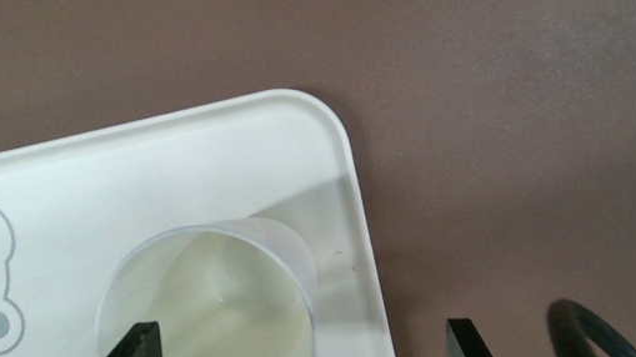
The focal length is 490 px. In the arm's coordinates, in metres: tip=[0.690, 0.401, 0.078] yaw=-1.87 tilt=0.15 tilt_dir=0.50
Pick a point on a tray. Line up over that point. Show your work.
Tray: pixel (36, 224)
Going straight down, the gripper lands at: (328, 270)
Offset right in the picture ≈ -0.154 m
Offset up in the picture ≈ 0.022 m
Picture right, in the arm's axes = (cos(yaw), sin(yaw)) = (cos(-1.87), sin(-1.87)) = (-0.295, -0.956)
Picture up, in the arm's axes = (-sin(yaw), cos(yaw)) = (0.956, -0.295)
Move = offset right · picture right + offset up · picture up = -0.154 · (-0.295, -0.956) + 0.022 · (0.956, -0.295) = (0.066, 0.141) m
Target = tip + move = (0.690, 0.401) + (0.066, 0.141) = (0.756, 0.542) m
Distance to move = √(0.066² + 0.141²) = 0.156 m
Lined up to begin with (within 0.02 m)? 0.156 ≥ 0.02, so no
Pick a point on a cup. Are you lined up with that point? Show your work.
Cup: pixel (228, 287)
Going straight down, the gripper lands at: (328, 270)
Offset right in the picture ≈ -0.051 m
Offset up in the picture ≈ -0.009 m
Picture right, in the arm's axes = (cos(yaw), sin(yaw)) = (cos(-1.87), sin(-1.87)) = (-0.295, -0.956)
Picture up, in the arm's axes = (-sin(yaw), cos(yaw)) = (0.956, -0.295)
Move = offset right · picture right + offset up · picture up = -0.051 · (-0.295, -0.956) + (-0.009) · (0.956, -0.295) = (0.006, 0.051) m
Target = tip + move = (0.690, 0.401) + (0.006, 0.051) = (0.696, 0.452) m
Distance to move = √(0.006² + 0.051²) = 0.051 m
Lined up (within 0.02 m)? 0.051 ≥ 0.02, so no
